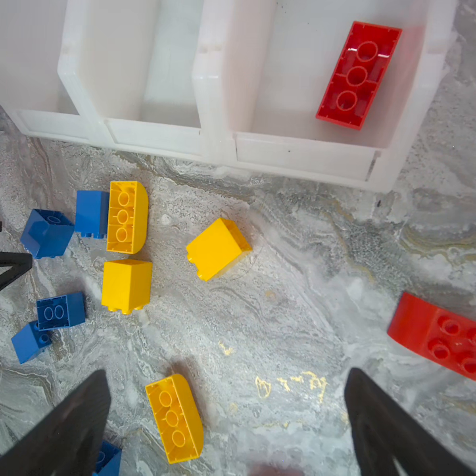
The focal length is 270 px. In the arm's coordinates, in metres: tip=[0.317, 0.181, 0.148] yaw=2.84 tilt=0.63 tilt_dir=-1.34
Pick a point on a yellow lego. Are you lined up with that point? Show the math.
Yellow lego: at (171, 399)
Spot straight below the gripper: (281, 310)
Offset right in the picture ≈ -0.095 m
Offset up in the picture ≈ -0.077 m
Picture right, in the arm's axes = (cos(yaw), sin(yaw)) = (cos(2.84), sin(2.84)) = (-0.955, 0.297)
Picture up, in the arm's axes = (-sin(yaw), cos(yaw)) = (-0.297, -0.955)
Move = offset right × picture right + offset up × picture up = -0.095 × (-0.955, 0.297) + (-0.077) × (-0.297, -0.955) = (0.114, 0.045) m
Target = tip + move = (0.317, 0.181) + (0.114, 0.045) = (0.431, 0.226) m
Distance to move = √(0.114² + 0.045²) = 0.123 m
Lined up (within 0.02 m)? 0.123 ≥ 0.02, so no
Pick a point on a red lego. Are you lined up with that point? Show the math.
Red lego: at (446, 338)
Spot straight below the gripper: (281, 310)
Offset right in the picture ≈ 0.106 m
Offset up in the picture ≈ -0.005 m
Picture right, in the arm's axes = (cos(yaw), sin(yaw)) = (cos(2.84), sin(2.84)) = (-0.955, 0.297)
Picture up, in the arm's axes = (-sin(yaw), cos(yaw)) = (-0.297, -0.955)
Move = offset right × picture right + offset up × picture up = 0.106 × (-0.955, 0.297) + (-0.005) × (-0.297, -0.955) = (-0.100, 0.036) m
Target = tip + move = (0.317, 0.181) + (-0.100, 0.036) = (0.217, 0.217) m
Distance to move = √((-0.100)² + 0.036²) = 0.106 m
Lined up (within 0.02 m)? 0.106 ≥ 0.02, so no
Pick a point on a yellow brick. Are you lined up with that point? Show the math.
Yellow brick: at (125, 293)
Spot straight below the gripper: (281, 310)
Offset right in the picture ≈ -0.134 m
Offset up in the picture ≈ 0.010 m
Picture right, in the arm's axes = (cos(yaw), sin(yaw)) = (cos(2.84), sin(2.84)) = (-0.955, 0.297)
Picture up, in the arm's axes = (-sin(yaw), cos(yaw)) = (-0.297, -0.955)
Move = offset right × picture right + offset up × picture up = -0.134 × (-0.955, 0.297) + 0.010 × (-0.297, -0.955) = (0.125, -0.049) m
Target = tip + move = (0.317, 0.181) + (0.125, -0.049) = (0.442, 0.132) m
Distance to move = √(0.125² + (-0.049)²) = 0.134 m
Lined up (within 0.02 m)? 0.134 ≥ 0.02, so no
